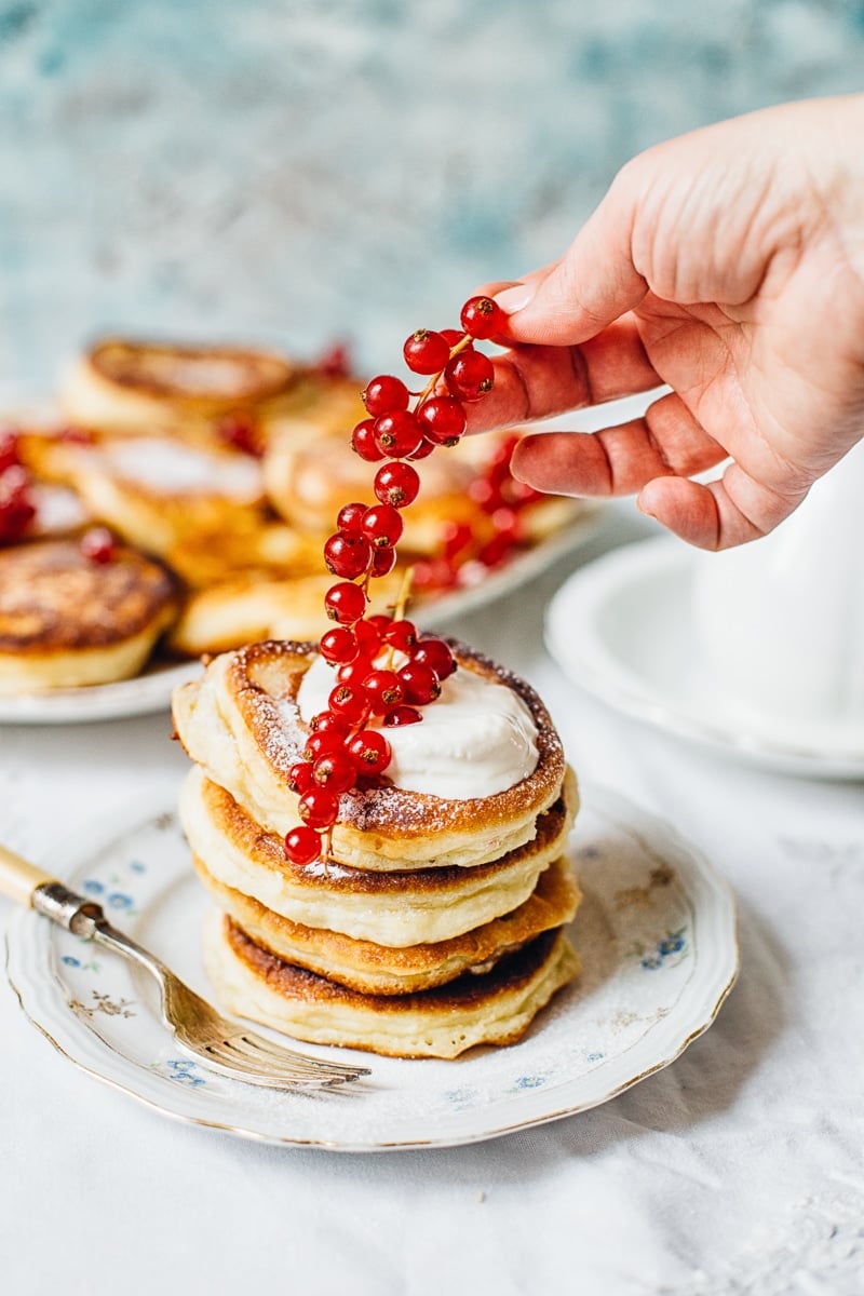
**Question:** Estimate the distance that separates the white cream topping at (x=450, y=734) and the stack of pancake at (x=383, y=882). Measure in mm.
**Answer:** 38 millimetres

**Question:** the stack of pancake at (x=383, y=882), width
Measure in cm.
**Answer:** 10.1 centimetres

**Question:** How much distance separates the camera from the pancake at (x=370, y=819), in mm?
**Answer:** 459 millimetres

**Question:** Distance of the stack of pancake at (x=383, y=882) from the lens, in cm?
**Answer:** 46.7 centimetres

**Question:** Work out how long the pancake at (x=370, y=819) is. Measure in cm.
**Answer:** 9.0 centimetres

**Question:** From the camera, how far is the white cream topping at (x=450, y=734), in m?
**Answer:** 0.471 metres

